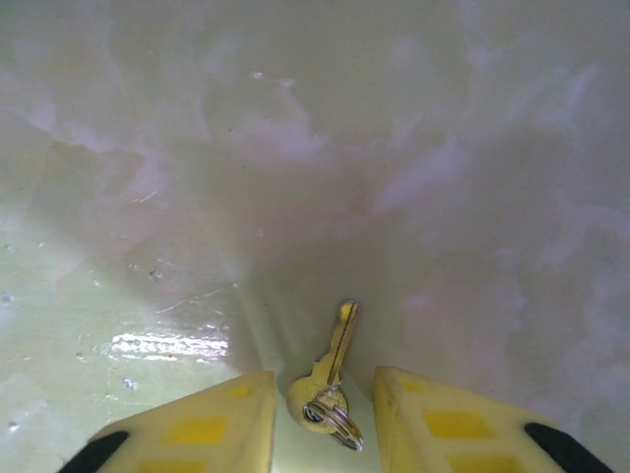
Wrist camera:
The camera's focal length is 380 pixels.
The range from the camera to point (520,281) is 8.7 cm.
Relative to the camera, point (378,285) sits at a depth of 9.1 cm.
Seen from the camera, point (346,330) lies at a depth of 9.2 cm.
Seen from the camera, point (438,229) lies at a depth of 8.7 cm.
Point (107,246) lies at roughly 9.6 cm from the camera.
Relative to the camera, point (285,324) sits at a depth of 9.4 cm.
